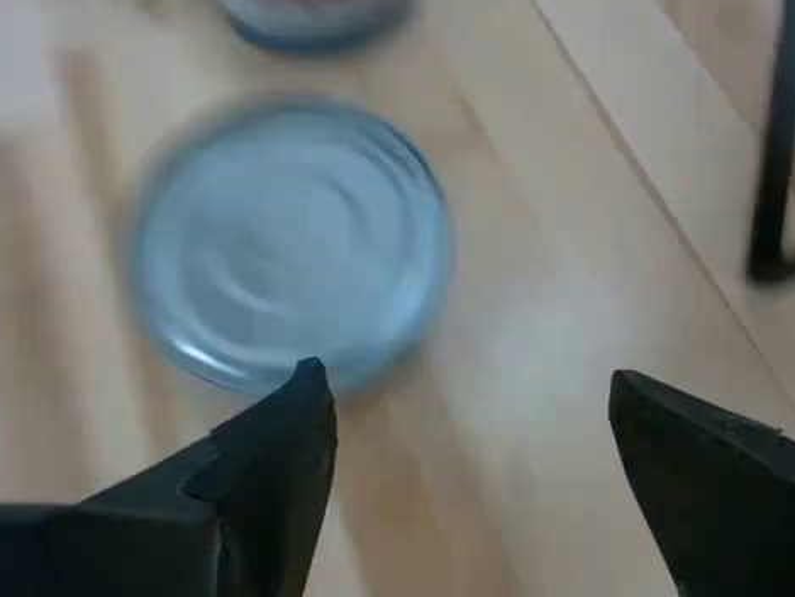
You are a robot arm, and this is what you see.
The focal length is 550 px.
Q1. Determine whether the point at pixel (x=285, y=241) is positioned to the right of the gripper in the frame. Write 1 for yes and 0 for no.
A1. 0

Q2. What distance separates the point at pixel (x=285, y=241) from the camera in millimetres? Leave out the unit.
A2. 143

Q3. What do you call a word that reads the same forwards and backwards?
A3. It is called a palindrome.

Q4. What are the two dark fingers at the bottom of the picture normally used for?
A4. Gripping and picking things up

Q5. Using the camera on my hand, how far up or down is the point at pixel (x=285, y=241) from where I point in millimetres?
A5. up: 18

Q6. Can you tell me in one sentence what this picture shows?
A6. A blurry close-up shows a round, shiny bluish-grey disc lying on a light wooden surface, with two dark gripper fingers in front and parts of other objects at the edges.

